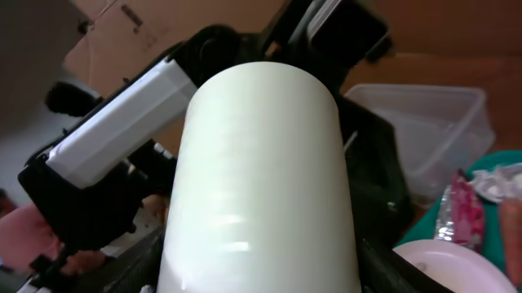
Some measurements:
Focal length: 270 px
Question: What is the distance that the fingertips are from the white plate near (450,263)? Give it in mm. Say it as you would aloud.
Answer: four hundred thirteen millimetres

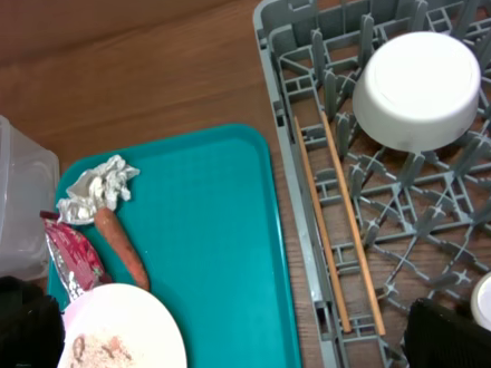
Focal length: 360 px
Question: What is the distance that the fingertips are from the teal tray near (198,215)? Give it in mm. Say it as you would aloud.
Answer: three hundred fifty-three millimetres

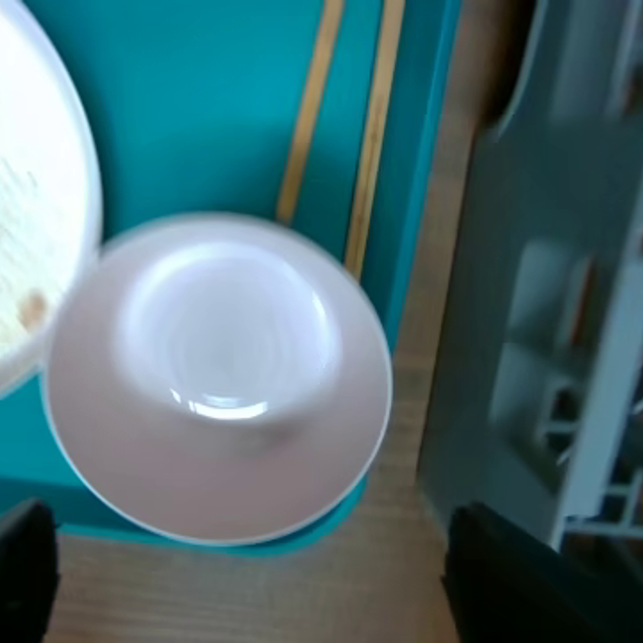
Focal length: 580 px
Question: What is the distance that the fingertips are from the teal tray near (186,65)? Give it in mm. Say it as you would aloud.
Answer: one hundred seventy-eight millimetres

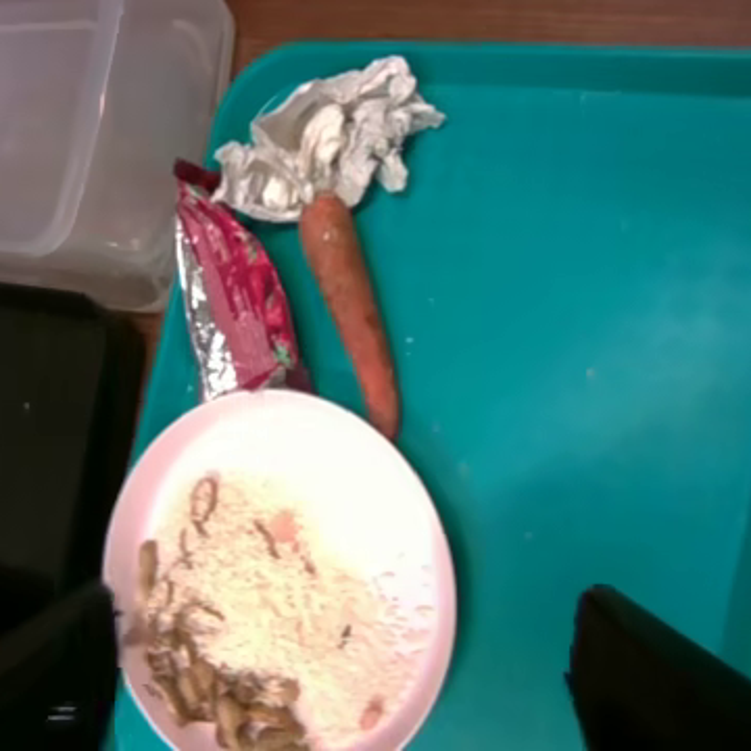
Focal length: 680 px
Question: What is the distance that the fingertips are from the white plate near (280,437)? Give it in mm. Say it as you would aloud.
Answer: two hundred forty-two millimetres

